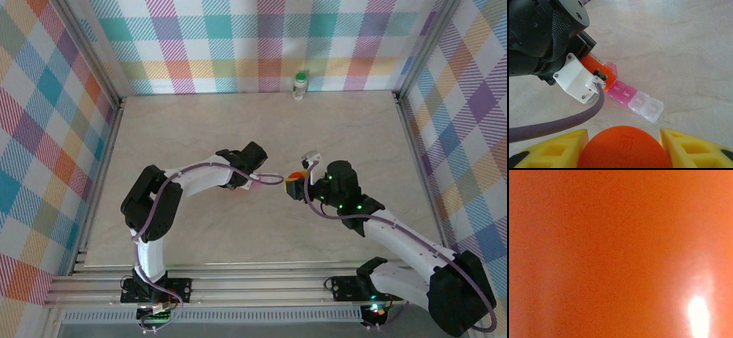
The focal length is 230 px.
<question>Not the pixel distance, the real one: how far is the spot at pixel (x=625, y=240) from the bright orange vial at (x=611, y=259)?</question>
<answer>0.4 cm.</answer>
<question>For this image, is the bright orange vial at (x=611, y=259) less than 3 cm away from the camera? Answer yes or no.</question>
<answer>No.</answer>
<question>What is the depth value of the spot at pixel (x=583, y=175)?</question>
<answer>4.3 cm.</answer>
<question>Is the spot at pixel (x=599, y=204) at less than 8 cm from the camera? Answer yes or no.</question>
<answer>Yes.</answer>
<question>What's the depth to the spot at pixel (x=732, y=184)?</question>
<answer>4.7 cm.</answer>
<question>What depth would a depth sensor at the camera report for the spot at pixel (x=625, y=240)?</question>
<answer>4.4 cm.</answer>
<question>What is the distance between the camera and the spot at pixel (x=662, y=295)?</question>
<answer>4.5 cm.</answer>
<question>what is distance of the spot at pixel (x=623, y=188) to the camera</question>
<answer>4.3 cm.</answer>
